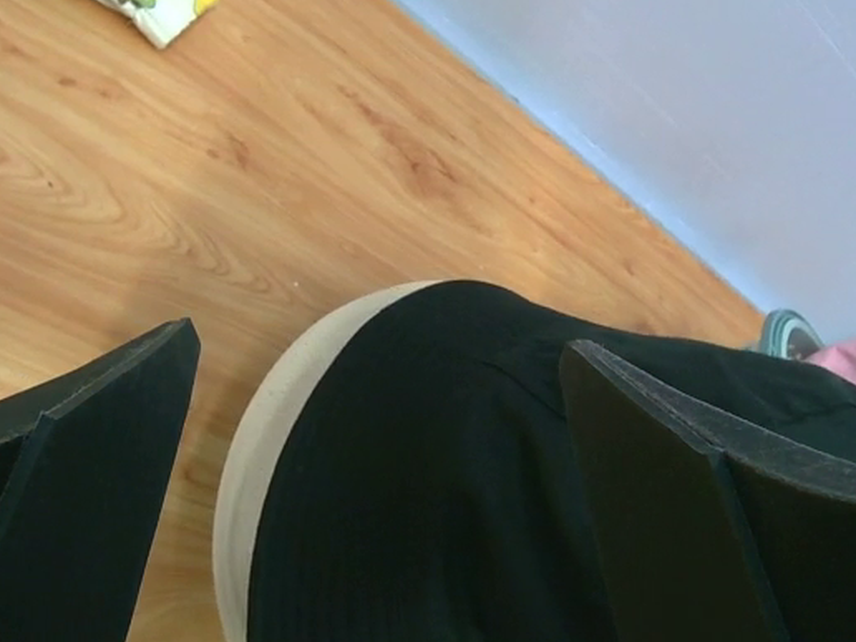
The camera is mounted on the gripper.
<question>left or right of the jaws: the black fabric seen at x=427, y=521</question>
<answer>right</answer>
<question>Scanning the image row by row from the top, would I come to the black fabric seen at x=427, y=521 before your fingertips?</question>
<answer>no</answer>
